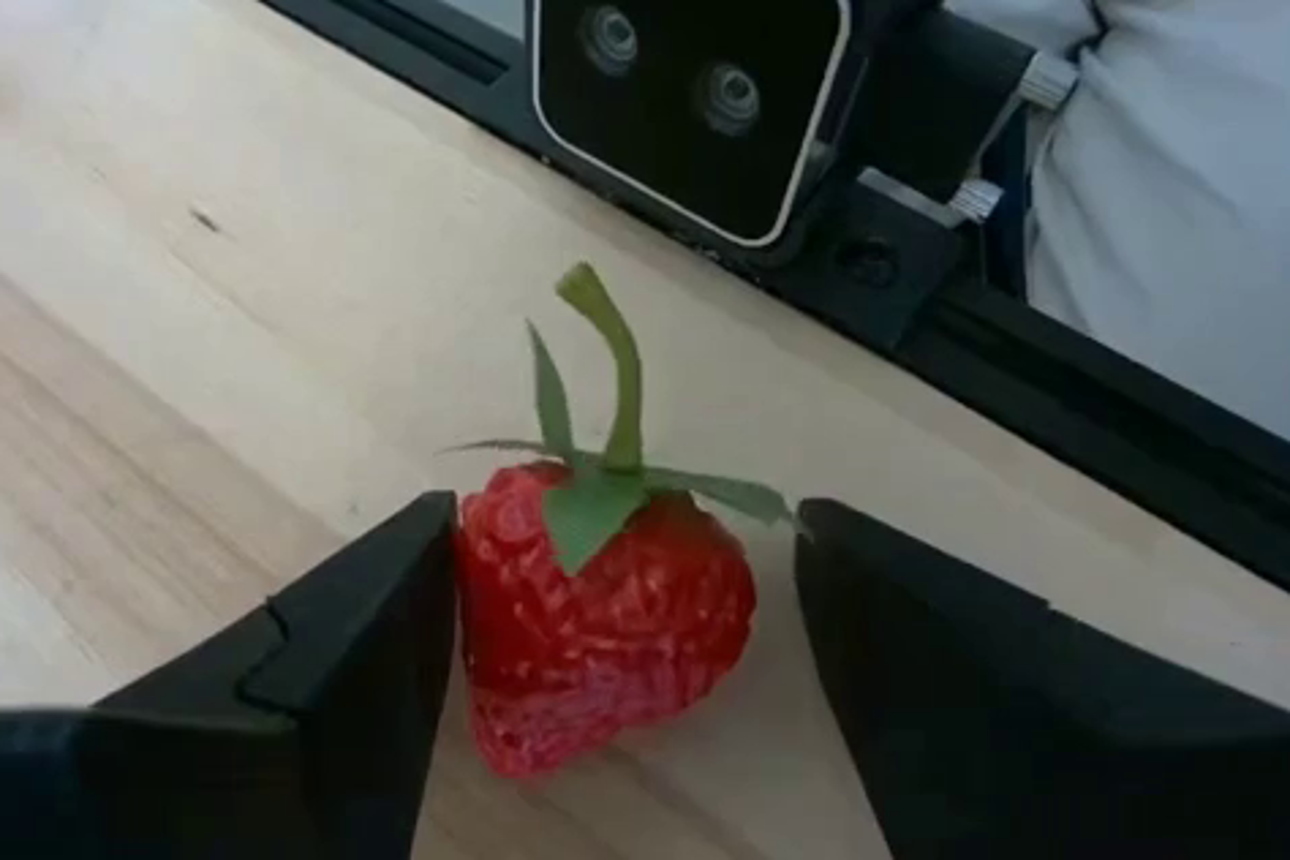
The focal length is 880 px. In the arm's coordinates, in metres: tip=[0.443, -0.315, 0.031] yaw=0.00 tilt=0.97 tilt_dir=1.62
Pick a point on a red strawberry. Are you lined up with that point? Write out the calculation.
Red strawberry: at (597, 602)
Going straight down, the gripper lands at: (630, 531)
Offset right in the image ≈ -0.004 m
Offset up in the image ≈ -0.016 m
Image right, in the arm's axes = (cos(yaw), sin(yaw)) = (cos(0.00), sin(0.00)) = (1.000, 0.000)
Image up, in the arm's axes = (-sin(yaw), cos(yaw)) = (0.000, 1.000)
Move = offset right × image right + offset up × image up = -0.004 × (1.000, 0.000) + (-0.016) × (0.000, 1.000) = (-0.004, -0.016) m
New position = tip + move = (0.443, -0.315) + (-0.004, -0.016) = (0.439, -0.331) m
Length of the move = √((-0.004)² + (-0.016)²) = 0.016 m
Lined up (within 0.02 m)? 0.016 < 0.02, so yes
